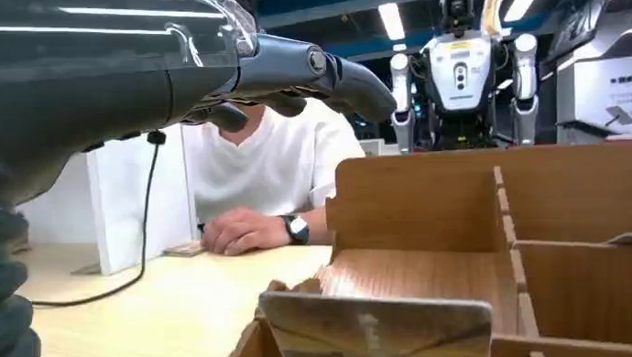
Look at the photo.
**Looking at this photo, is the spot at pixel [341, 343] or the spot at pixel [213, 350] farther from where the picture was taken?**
spot at pixel [213, 350]

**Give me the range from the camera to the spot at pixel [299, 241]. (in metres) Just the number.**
0.65

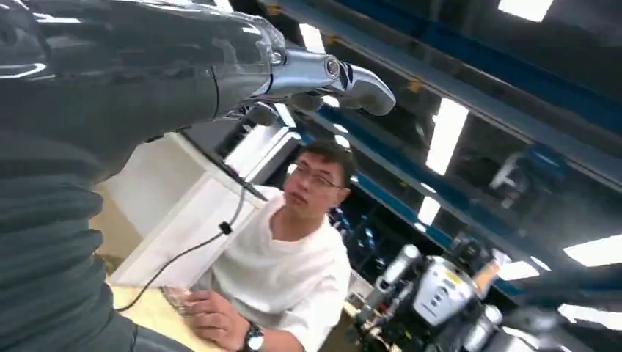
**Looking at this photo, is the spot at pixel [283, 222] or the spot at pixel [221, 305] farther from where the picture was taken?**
spot at pixel [283, 222]

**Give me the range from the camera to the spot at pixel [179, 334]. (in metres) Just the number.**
0.51

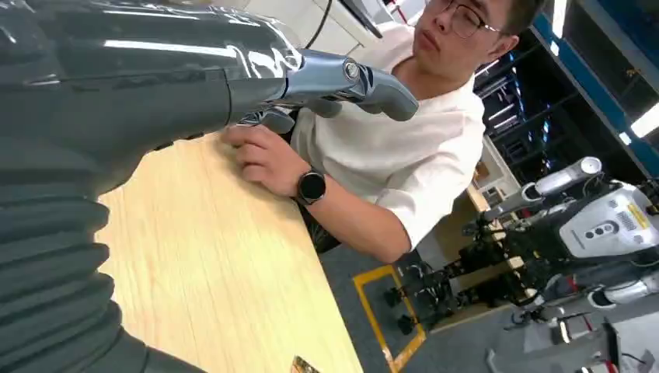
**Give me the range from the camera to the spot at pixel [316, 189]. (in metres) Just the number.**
0.52

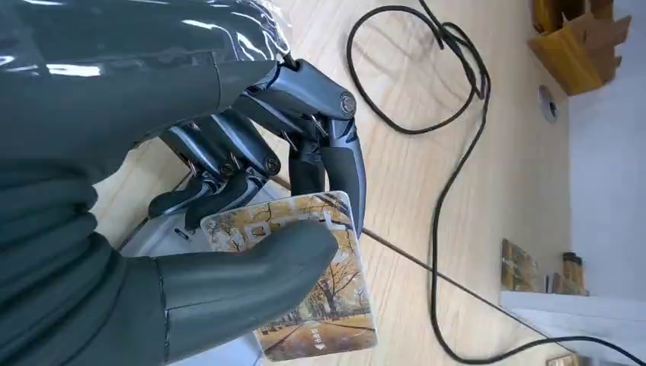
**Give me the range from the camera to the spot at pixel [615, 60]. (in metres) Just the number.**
0.54

